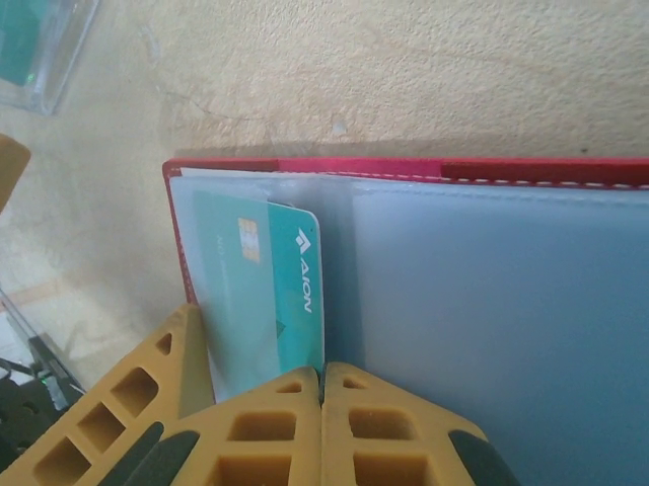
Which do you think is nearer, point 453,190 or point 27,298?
point 453,190

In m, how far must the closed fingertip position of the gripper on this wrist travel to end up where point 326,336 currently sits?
0.011

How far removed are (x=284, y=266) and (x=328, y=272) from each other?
11 millimetres

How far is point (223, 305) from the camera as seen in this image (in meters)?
0.123

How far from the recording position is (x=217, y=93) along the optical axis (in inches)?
4.45

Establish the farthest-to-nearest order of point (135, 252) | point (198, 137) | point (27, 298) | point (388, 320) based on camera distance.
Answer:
point (27, 298)
point (135, 252)
point (198, 137)
point (388, 320)

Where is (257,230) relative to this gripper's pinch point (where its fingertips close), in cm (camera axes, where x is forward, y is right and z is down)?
(0.7, -1.7, -3.6)

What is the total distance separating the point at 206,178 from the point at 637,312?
103 mm

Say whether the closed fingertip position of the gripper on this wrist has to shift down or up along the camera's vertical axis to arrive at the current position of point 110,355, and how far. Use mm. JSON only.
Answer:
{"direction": "down", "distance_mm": 45}

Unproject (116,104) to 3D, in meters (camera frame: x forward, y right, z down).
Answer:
(0.159, -0.083, -0.055)

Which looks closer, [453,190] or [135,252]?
[453,190]

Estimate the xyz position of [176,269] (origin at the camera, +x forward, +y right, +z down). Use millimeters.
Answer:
(162, -59, 12)

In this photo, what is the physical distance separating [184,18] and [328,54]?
0.186ft

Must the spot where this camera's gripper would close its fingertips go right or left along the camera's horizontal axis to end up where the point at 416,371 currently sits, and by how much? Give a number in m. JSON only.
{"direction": "right", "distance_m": 0.019}

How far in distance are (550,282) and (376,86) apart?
0.047 m

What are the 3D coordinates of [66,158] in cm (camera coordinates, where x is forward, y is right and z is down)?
(21.9, -14.2, -4.6)

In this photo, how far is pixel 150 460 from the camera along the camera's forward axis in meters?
0.056

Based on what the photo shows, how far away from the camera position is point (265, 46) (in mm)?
95

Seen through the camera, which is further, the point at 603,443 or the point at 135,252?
the point at 135,252

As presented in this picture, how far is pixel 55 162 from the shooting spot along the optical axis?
23.4 cm

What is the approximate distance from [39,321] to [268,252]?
0.455 m

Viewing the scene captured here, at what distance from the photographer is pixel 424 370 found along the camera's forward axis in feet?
0.271

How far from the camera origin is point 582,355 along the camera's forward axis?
2.44 inches

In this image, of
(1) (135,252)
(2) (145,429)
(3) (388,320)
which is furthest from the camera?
(1) (135,252)

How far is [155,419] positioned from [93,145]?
0.453ft

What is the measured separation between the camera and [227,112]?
0.112m

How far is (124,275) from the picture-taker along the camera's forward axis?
0.681ft
